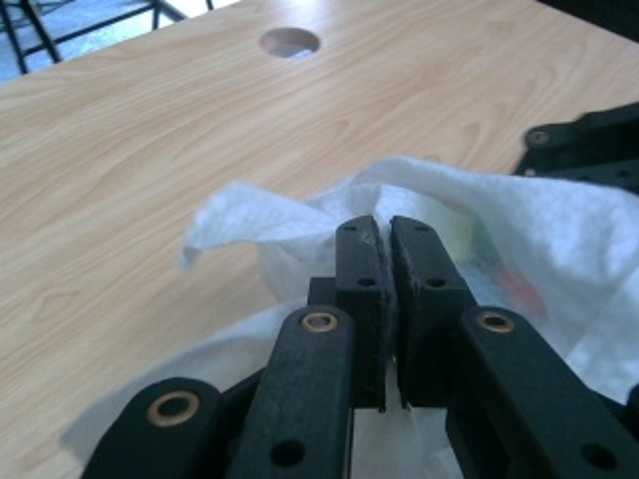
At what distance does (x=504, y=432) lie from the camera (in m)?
0.05

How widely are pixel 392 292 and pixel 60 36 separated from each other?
165.8cm

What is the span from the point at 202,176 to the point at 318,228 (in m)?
0.14

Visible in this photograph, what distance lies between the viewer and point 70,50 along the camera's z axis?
1322mm

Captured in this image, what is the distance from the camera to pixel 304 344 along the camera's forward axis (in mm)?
67

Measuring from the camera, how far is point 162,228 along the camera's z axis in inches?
9.25

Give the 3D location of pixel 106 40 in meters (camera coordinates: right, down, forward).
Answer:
(-0.655, -0.614, 1.366)

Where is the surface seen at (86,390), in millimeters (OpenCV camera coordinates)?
(-96, 62, 183)

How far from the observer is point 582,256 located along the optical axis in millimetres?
98

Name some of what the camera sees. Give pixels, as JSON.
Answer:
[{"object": "wipe", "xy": [558, 230]}]

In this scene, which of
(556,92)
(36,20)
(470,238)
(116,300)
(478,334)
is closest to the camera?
(478,334)

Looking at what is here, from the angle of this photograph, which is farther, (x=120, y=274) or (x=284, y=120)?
(x=284, y=120)

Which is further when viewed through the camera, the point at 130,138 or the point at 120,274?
the point at 130,138

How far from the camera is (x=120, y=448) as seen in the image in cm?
5.2

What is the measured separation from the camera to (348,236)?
10.1cm

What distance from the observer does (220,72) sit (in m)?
0.33
